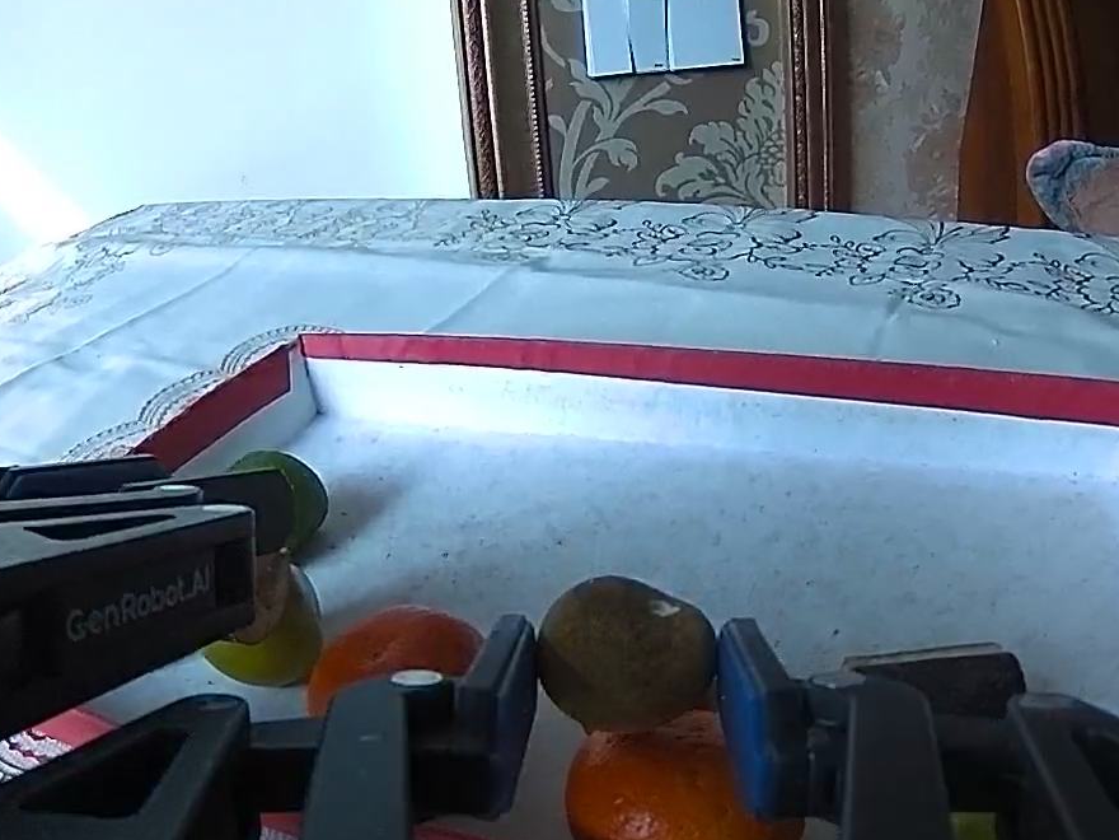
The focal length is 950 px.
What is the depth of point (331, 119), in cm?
91.1
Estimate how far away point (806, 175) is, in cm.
106.5
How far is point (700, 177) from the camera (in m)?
1.02
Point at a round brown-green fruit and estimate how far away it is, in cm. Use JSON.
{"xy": [627, 654], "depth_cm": 13.7}
